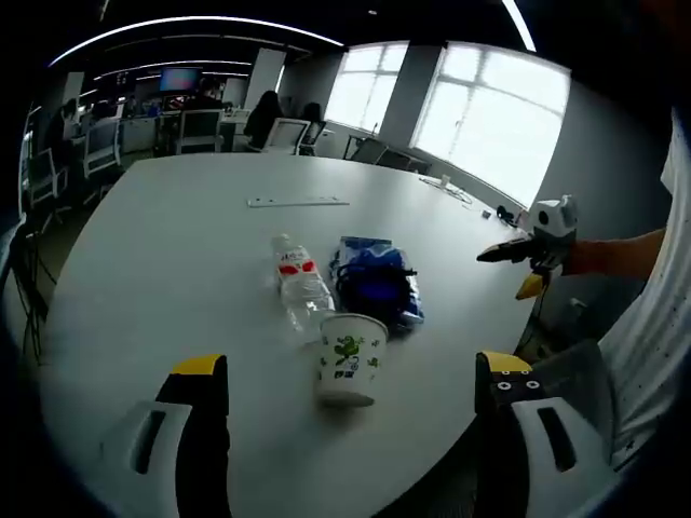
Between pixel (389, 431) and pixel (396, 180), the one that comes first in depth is pixel (389, 431).
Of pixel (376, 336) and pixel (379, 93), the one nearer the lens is pixel (376, 336).
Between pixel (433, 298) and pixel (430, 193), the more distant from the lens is pixel (430, 193).
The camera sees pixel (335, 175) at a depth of 35.6 in.
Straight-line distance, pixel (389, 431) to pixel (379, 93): 160.1 in.
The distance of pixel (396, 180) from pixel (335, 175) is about 17.0 in.
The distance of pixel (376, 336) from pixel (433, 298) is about 8.5 in.
